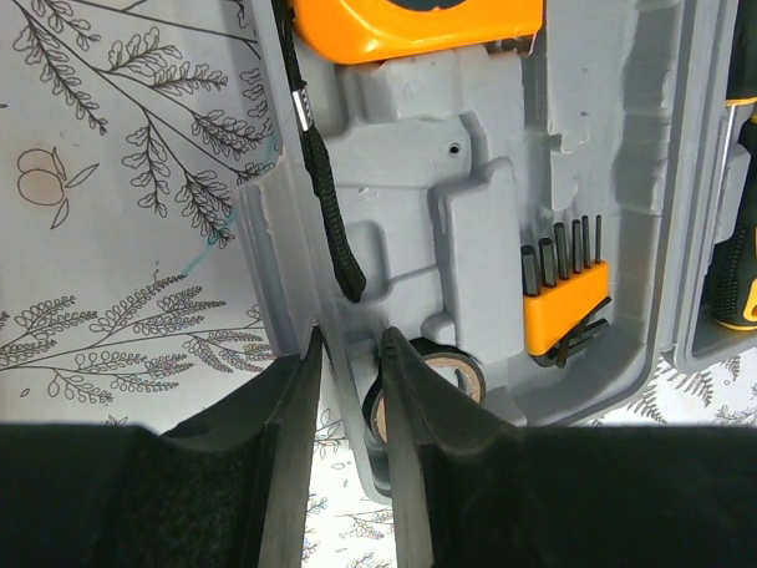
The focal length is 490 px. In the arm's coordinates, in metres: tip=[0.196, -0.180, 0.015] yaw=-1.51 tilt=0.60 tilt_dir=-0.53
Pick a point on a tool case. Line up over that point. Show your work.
Tool case: at (471, 147)
Where the gripper would land: (348, 336)
Offset right in the picture ≈ 0.035 m
Offset up in the picture ≈ 0.055 m
Picture right, in the arm's axes = (cos(yaw), sin(yaw)) = (cos(-1.51), sin(-1.51)) = (0.061, -0.998)
Picture up, in the arm's axes = (-sin(yaw), cos(yaw)) = (0.998, 0.061)
Move = offset right × picture right + offset up × picture up = 0.035 × (0.061, -0.998) + 0.055 × (0.998, 0.061) = (0.057, -0.032) m
New position = tip + move = (0.196, -0.180) + (0.057, -0.032) = (0.253, -0.212) m
Length of the move = √(0.057² + (-0.032)²) = 0.065 m
Lined up before the move (within 0.02 m)? 0.065 ≥ 0.02, so no
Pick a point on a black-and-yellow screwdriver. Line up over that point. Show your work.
Black-and-yellow screwdriver: at (730, 284)
Where the gripper would land: (348, 336)
Offset right in the picture ≈ 0.157 m
Offset up in the picture ≈ -0.003 m
Picture right, in the arm's axes = (cos(yaw), sin(yaw)) = (cos(-1.51), sin(-1.51)) = (0.061, -0.998)
Picture up, in the arm's axes = (-sin(yaw), cos(yaw)) = (0.998, 0.061)
Move = offset right × picture right + offset up × picture up = 0.157 × (0.061, -0.998) + (-0.003) × (0.998, 0.061) = (0.007, -0.157) m
New position = tip + move = (0.196, -0.180) + (0.007, -0.157) = (0.203, -0.337) m
Length of the move = √(0.007² + (-0.157)²) = 0.157 m
Lined up before the move (within 0.02 m)? 0.157 ≥ 0.02, so no
